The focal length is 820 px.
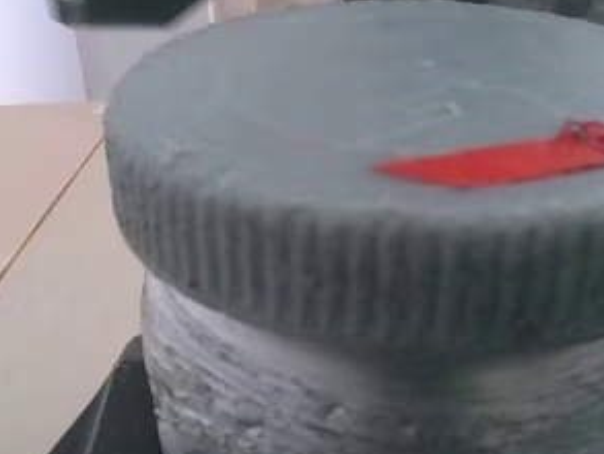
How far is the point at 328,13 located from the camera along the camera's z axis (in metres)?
0.077

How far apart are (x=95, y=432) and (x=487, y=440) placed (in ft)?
0.111

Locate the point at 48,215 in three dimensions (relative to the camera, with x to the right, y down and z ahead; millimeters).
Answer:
(-165, -7, 530)

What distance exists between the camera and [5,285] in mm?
449

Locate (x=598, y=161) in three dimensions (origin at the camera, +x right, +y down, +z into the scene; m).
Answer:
(0.020, -0.004, 0.056)

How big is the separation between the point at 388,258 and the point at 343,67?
2.2cm

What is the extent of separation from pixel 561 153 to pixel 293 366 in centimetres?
2.3

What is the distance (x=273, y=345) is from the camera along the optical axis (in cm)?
5.4

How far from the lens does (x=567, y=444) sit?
5.6cm

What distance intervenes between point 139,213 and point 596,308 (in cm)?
3.1

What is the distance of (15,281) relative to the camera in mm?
453

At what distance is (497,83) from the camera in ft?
0.211

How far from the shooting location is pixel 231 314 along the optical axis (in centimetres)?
5.3

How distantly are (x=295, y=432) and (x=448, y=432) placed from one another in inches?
0.41

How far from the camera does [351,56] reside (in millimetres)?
68

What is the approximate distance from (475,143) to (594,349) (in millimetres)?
16

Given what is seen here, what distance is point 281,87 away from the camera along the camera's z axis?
0.207 ft

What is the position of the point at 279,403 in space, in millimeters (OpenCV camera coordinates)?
(-1, 12, 55)
